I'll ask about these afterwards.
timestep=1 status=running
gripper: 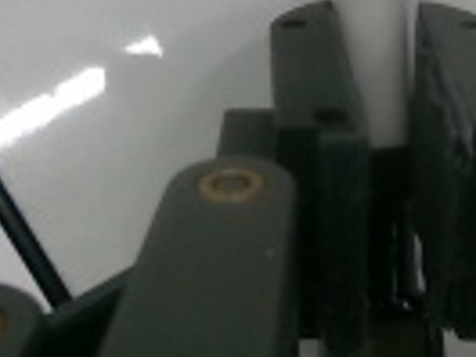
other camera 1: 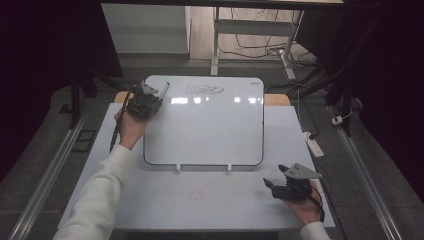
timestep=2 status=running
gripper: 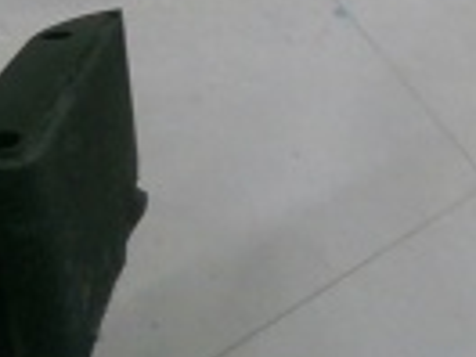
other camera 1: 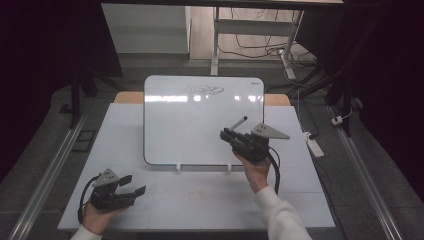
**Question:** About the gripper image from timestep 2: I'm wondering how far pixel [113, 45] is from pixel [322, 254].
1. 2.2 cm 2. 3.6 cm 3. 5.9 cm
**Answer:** 3. 5.9 cm

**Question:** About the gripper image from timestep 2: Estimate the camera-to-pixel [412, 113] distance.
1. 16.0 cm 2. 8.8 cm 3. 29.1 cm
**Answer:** 1. 16.0 cm

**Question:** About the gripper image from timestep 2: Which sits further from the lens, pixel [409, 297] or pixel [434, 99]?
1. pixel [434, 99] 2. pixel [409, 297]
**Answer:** 1. pixel [434, 99]

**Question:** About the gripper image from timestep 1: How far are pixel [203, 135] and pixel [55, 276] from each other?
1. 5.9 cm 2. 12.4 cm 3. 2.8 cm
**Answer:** 3. 2.8 cm

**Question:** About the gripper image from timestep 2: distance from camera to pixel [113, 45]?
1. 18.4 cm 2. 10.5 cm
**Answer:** 2. 10.5 cm

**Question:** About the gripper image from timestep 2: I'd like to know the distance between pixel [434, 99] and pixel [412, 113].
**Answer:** 0.7 cm.

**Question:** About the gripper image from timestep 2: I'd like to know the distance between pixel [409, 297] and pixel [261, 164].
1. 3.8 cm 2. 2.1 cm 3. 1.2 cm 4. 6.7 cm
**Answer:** 1. 3.8 cm

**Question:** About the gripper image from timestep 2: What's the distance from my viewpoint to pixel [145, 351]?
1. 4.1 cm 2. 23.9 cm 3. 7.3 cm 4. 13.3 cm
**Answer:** 4. 13.3 cm

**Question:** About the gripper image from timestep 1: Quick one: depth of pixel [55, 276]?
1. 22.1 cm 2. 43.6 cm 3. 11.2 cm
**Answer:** 3. 11.2 cm

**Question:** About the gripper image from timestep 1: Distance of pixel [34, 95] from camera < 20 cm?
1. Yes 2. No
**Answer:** 1. Yes

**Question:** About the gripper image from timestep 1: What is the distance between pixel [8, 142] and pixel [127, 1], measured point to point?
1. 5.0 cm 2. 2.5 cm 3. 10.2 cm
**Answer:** 2. 2.5 cm

